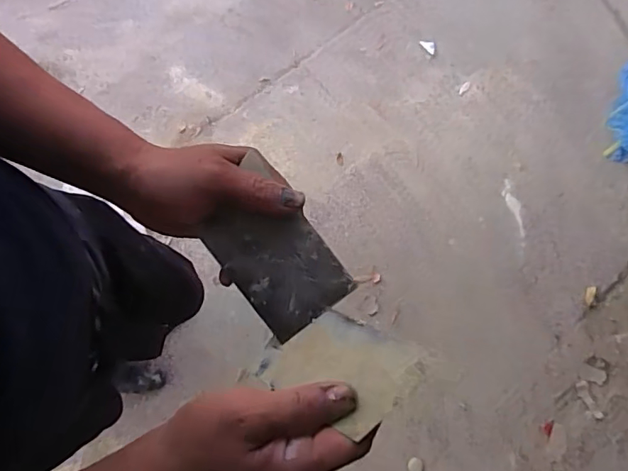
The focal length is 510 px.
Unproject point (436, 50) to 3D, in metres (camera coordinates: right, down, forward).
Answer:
(0.408, -0.622, 1.751)

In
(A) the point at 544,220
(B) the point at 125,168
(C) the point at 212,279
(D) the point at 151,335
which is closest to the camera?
(B) the point at 125,168

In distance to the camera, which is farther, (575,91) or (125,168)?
(575,91)

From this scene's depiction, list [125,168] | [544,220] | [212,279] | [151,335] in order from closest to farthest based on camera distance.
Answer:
[125,168]
[151,335]
[212,279]
[544,220]

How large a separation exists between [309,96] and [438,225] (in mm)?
584

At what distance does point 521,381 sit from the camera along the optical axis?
153.1cm

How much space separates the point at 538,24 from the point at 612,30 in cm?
28.2

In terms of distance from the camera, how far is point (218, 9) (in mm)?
1774

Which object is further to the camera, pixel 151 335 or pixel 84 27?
pixel 84 27

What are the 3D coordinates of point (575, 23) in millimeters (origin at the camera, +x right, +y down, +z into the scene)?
(913, -747, 1875)

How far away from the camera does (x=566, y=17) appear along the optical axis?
1876mm

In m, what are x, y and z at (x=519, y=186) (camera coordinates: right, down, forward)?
(0.647, -0.154, 1.679)

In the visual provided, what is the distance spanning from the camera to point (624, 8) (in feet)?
6.382

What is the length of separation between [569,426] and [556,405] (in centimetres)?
6.8

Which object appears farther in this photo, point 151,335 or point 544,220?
point 544,220

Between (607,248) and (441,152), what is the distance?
0.590 meters

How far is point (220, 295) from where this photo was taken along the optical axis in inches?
58.25

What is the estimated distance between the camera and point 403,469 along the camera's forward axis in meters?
1.466

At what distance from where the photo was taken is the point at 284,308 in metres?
0.393

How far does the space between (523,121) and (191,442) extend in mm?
1680

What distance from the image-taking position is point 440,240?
1.636 m

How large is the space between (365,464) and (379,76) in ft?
3.985

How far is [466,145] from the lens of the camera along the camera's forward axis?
1701 millimetres
